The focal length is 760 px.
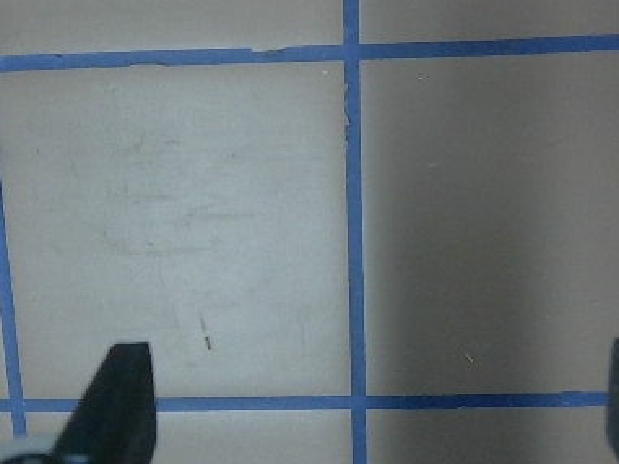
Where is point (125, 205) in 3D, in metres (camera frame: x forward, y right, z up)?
(0.504, -0.121, 0.018)

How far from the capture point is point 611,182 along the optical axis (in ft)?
1.576

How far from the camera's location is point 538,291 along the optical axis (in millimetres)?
501

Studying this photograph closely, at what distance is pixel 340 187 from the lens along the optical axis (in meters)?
0.492

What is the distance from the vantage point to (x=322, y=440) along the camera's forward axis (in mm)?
537

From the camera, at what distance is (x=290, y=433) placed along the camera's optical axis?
0.538m

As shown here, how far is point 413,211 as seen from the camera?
49.3 centimetres

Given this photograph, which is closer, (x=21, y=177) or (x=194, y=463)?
(x=21, y=177)

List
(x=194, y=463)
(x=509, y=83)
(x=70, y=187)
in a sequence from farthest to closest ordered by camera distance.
(x=194, y=463)
(x=70, y=187)
(x=509, y=83)

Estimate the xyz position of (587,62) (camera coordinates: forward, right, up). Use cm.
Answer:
(46.2, 17.3, 10.5)

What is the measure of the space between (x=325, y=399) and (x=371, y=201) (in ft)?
0.466

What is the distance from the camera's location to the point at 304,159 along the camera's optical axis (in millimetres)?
489

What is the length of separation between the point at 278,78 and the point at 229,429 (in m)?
0.244

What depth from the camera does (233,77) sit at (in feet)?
1.569

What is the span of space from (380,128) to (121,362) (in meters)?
0.364

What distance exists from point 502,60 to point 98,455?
40.6 centimetres

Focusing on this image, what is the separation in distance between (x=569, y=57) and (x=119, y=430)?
41.2 centimetres

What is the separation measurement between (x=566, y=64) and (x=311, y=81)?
159 mm

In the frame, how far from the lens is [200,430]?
54.1cm

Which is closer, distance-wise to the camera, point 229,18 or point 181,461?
point 229,18

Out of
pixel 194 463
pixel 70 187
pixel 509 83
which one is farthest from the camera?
pixel 194 463

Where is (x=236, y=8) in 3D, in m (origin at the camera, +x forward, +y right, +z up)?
(0.467, -0.046, 0.140)
